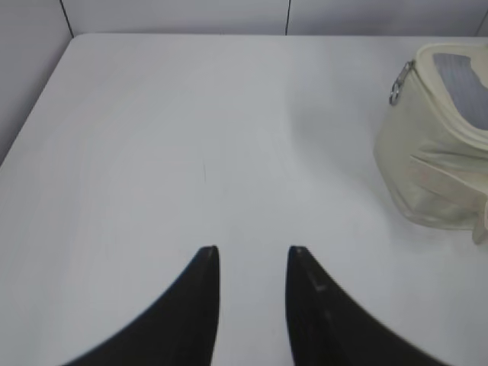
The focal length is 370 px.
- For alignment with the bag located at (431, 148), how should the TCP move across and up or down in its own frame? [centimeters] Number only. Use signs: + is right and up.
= 17.7, -3.8
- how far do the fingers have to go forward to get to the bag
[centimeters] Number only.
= 24.9
